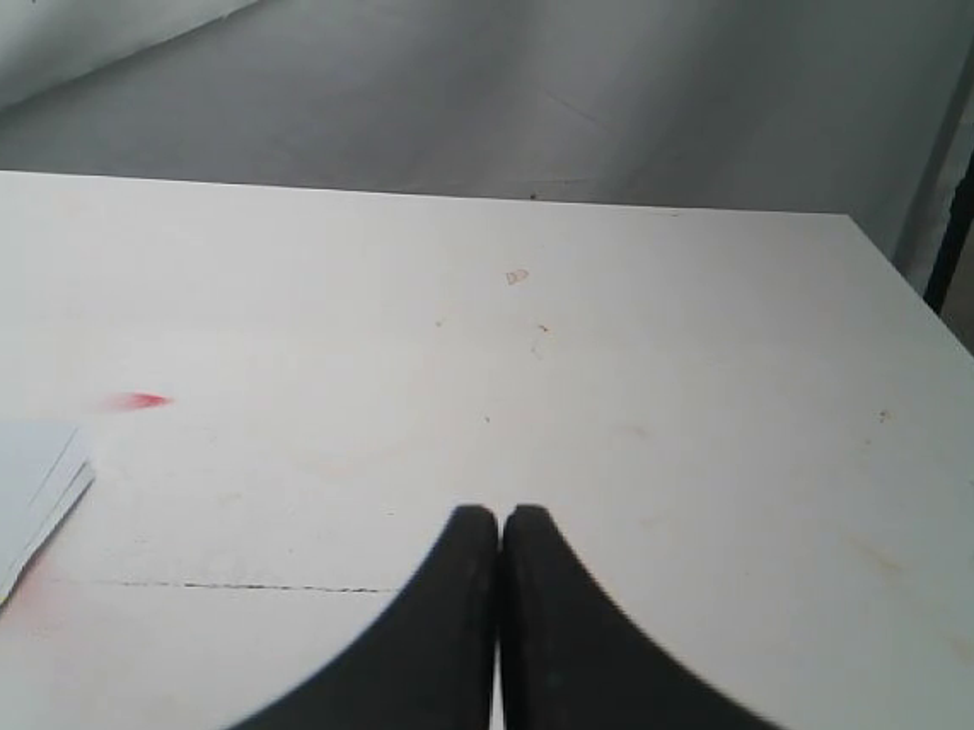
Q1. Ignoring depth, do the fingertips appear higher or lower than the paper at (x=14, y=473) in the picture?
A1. Lower.

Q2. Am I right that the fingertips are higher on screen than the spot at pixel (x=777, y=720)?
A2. Yes.

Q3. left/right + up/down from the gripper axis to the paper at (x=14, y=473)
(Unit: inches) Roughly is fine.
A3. 8 in to the left, 4 in down.

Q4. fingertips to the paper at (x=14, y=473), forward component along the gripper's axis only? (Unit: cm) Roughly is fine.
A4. About 24 cm.

